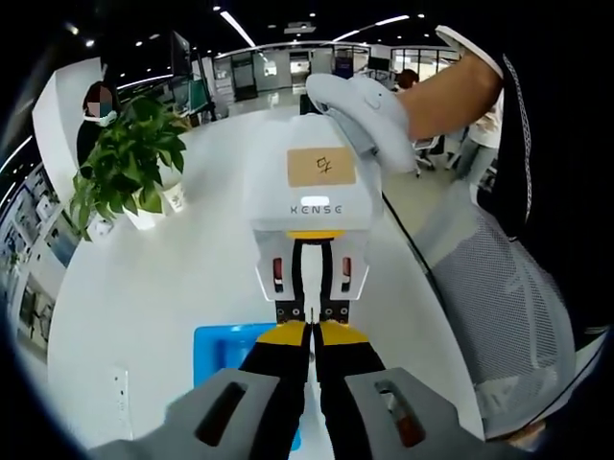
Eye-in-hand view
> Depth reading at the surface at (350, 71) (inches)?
155.9 in
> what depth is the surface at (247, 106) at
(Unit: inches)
144.5 in
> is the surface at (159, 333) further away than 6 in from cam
Yep
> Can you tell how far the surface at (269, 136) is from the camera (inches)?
3.2 in
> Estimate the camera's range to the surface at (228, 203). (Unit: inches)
19.3 in
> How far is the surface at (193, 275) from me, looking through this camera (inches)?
13.3 in
